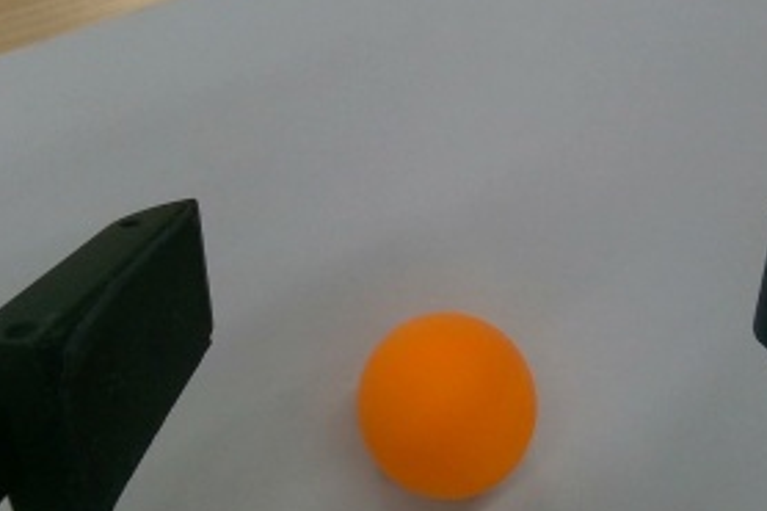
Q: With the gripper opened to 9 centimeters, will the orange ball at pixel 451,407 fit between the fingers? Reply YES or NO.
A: YES
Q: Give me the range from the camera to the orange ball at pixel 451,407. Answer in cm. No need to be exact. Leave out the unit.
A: 12
